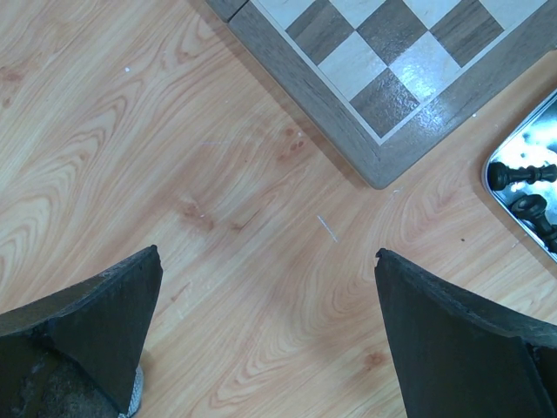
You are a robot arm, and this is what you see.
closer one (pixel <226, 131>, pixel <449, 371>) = pixel <449, 371>
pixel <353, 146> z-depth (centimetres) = 23.6
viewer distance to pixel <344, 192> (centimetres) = 26.5
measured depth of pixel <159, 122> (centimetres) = 27.4
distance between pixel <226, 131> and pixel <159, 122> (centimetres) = 5.1
